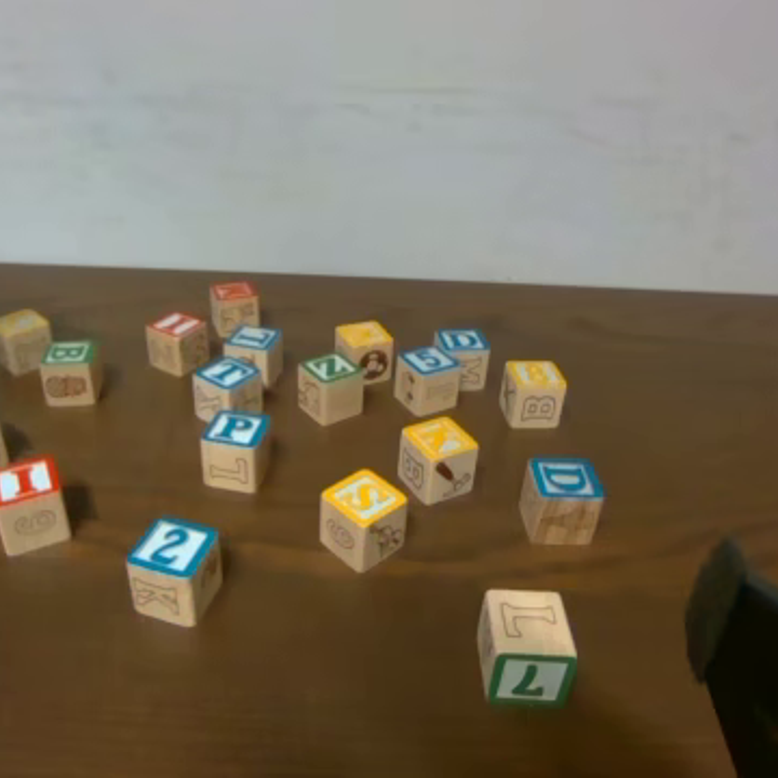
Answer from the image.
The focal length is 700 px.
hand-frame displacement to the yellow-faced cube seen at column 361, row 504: right by 0.5 inches, then down by 4.2 inches, then forward by 7.5 inches
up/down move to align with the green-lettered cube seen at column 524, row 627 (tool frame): down by 4.5 inches
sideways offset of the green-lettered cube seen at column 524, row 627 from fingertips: right by 2.8 inches
